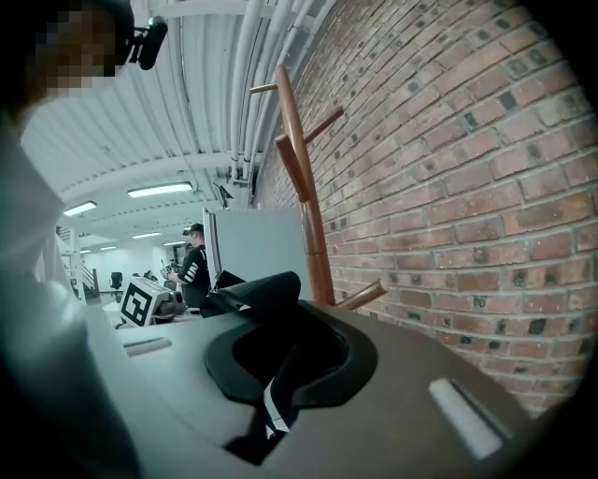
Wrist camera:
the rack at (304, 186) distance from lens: 7.1 in
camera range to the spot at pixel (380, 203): 16.6 in
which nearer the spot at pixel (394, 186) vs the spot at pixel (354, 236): the spot at pixel (394, 186)
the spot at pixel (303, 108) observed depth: 28.8 in
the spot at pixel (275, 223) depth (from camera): 31.0 in
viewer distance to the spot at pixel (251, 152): 60.9 in
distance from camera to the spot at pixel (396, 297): 15.8 in
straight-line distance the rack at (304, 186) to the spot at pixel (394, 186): 13.6 in
